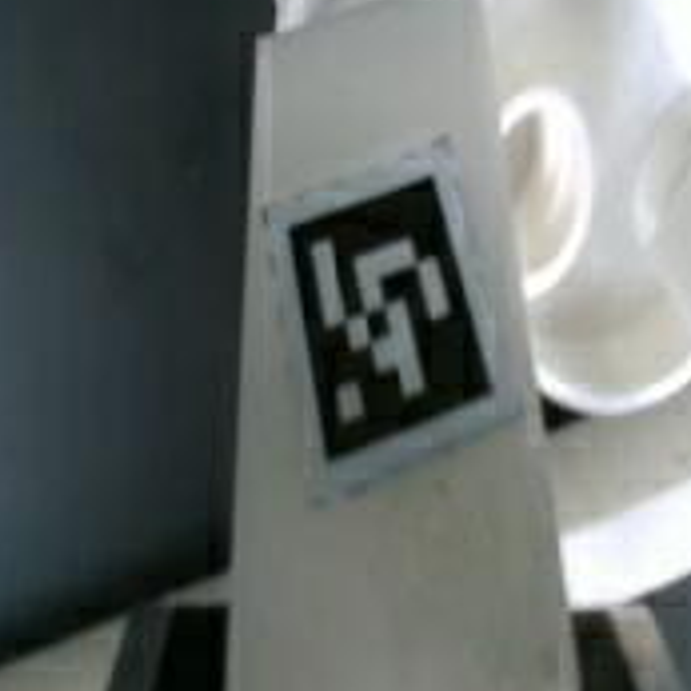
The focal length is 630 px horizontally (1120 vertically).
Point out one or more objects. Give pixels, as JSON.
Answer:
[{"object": "held leg", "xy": [377, 353]}, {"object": "round ring-shaped seat", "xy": [629, 193]}]

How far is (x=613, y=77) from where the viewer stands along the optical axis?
17.7 centimetres

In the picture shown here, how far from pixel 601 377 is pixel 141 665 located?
14.3 cm

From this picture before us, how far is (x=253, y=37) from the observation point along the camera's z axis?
16.8 centimetres

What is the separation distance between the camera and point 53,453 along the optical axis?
0.189 meters

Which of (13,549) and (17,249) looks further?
(13,549)

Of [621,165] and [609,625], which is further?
[621,165]

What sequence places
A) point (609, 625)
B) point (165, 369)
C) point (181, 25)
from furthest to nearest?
point (165, 369)
point (181, 25)
point (609, 625)

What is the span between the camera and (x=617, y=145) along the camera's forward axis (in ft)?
0.599

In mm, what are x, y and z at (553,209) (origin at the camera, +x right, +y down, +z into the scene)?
(56, -21, 171)

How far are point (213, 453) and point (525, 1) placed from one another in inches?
4.61

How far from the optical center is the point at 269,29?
0.168 m

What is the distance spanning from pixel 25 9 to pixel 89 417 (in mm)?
67

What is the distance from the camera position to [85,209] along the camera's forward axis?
17.2 centimetres

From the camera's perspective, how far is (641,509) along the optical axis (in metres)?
0.190

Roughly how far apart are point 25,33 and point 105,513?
0.083m

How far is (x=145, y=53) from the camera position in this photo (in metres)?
0.165

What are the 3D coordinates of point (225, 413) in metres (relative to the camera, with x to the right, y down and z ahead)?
(-0.037, 0.012, 0.194)
